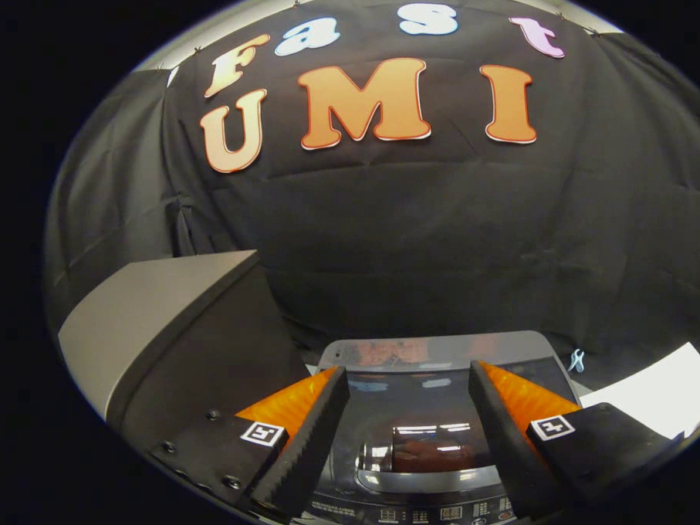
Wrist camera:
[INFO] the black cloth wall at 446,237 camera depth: 69 cm
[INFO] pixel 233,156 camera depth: 71 cm
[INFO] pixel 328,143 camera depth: 63 cm
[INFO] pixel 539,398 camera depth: 7 cm
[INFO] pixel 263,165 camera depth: 71 cm
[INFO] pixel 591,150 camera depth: 41 cm
